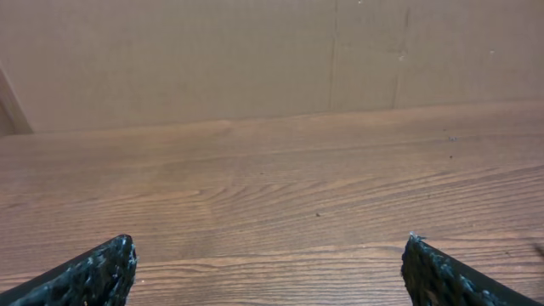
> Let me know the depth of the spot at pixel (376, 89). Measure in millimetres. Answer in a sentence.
From the lens, the spot at pixel (376, 89) is about 609 mm away.
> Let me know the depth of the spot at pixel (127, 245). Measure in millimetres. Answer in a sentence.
From the lens, the spot at pixel (127, 245) is about 91 mm away.
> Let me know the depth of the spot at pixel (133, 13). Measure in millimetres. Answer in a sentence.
From the lens, the spot at pixel (133, 13) is about 512 mm away.
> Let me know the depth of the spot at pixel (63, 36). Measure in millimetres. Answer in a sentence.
From the lens, the spot at pixel (63, 36) is about 525 mm away.
